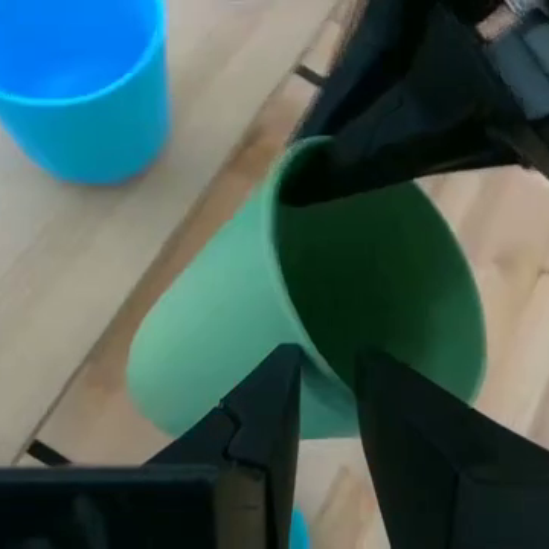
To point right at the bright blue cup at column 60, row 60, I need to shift 13.2 cm left and 7.7 cm up.
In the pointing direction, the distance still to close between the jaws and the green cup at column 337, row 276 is 8.2 cm.
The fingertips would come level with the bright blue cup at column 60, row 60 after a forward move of 19.4 cm.
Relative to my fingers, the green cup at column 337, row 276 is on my right.
